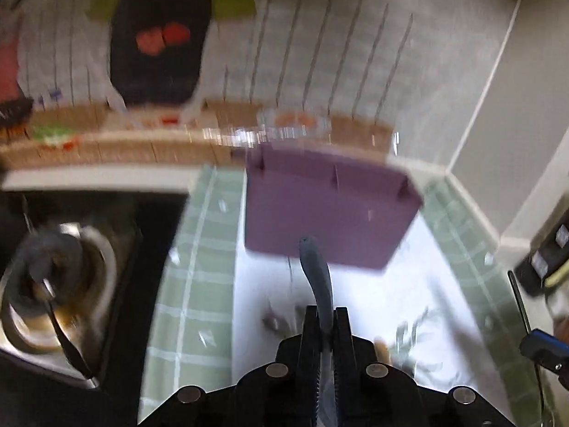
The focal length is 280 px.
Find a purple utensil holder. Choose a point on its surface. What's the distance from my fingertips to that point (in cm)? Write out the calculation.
Where the fingertips would meet: pixel (323, 313), depth: about 13.1 cm
Purple utensil holder: pixel (357, 208), depth: about 28.4 cm
Forward = object depth - fingertip depth = 28.4 - 13.1 = 15.3 cm
Right of the fingertips: about 3.4 cm
Down from the fingertips: about -6.7 cm
Distance = sqrt(forward^2 + right^2 + down^2) = sqrt(15.3^2 + 3.4^2 + (-6.7)^2) = 17.0 cm
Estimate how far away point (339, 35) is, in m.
0.33
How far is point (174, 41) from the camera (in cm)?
28.7
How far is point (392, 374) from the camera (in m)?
0.07
